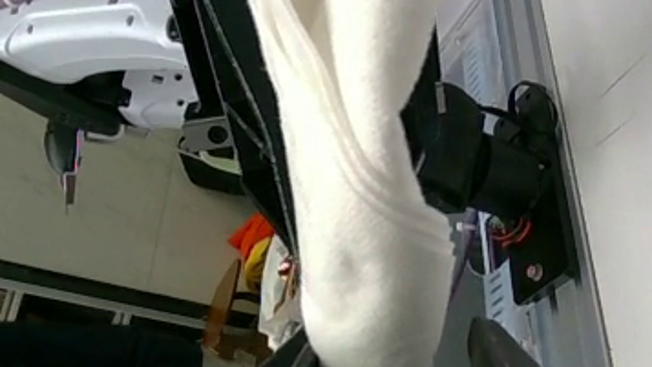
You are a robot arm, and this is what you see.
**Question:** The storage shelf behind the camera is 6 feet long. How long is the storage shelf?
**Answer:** The storage shelf is 6 feet long.

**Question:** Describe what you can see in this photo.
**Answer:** A piece of soft white fabric fills the middle of the view, hanging down in front of the camera. Behind it are black metal parts, a white machine at the upper left, and black equipment with cables on the right. Some orange and yellow items and a brown wooden piece of furniture are in the background.

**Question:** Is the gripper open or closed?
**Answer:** The gripper is open, with its dark fingers spread apart on either side of the white fabric.

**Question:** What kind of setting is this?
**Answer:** An indoor room with a pale floor

